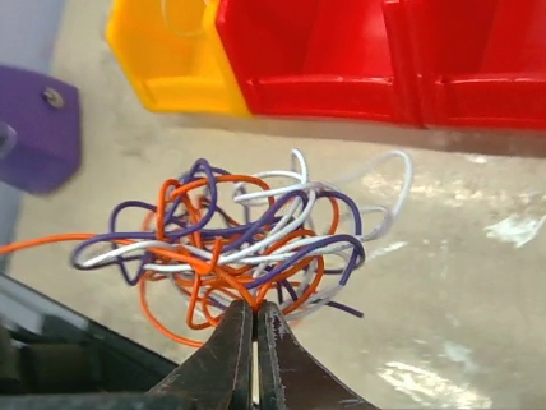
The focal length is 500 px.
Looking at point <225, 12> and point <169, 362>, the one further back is point <169, 362>.
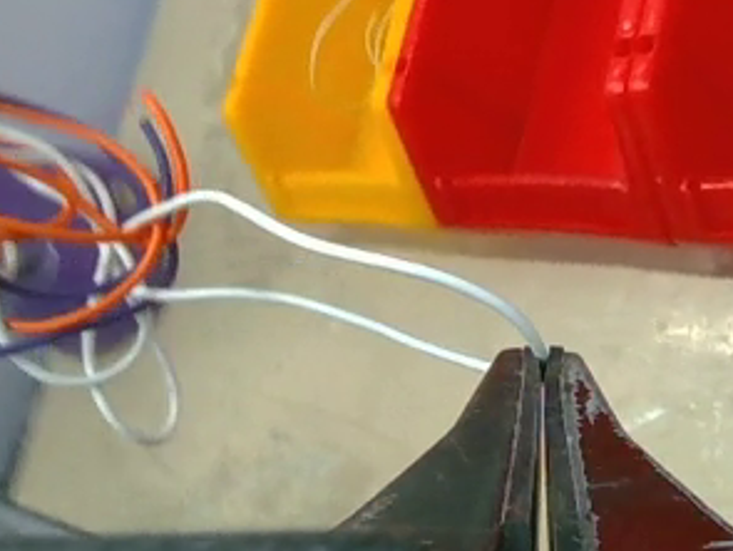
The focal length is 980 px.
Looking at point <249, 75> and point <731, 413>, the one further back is point <249, 75>.
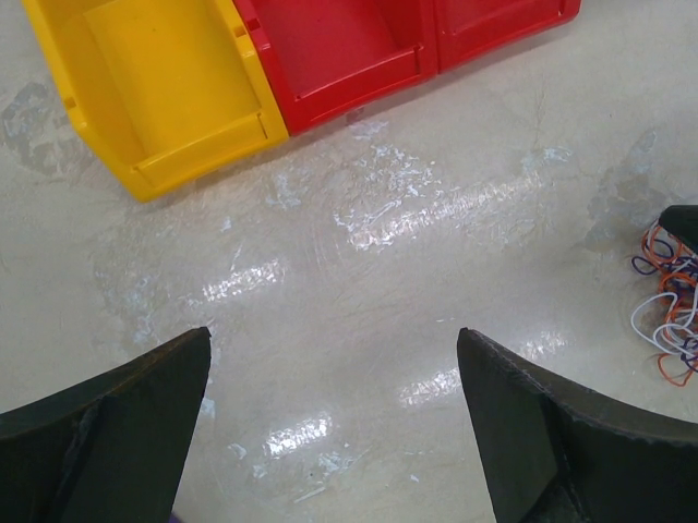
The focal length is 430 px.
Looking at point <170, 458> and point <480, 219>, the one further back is point <480, 219>.
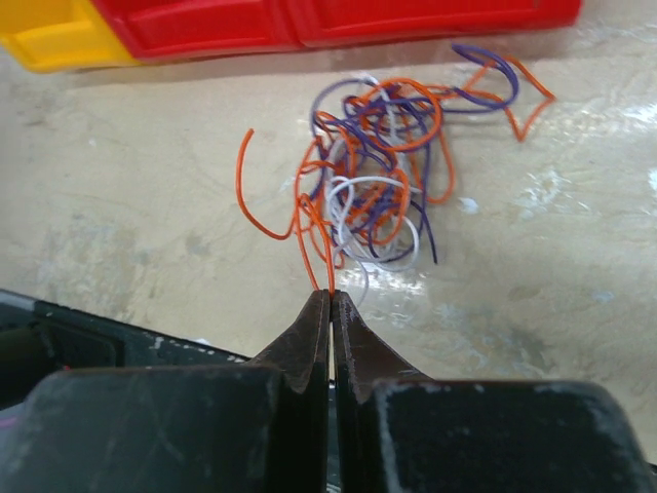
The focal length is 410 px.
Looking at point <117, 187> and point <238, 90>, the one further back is point <117, 187>.
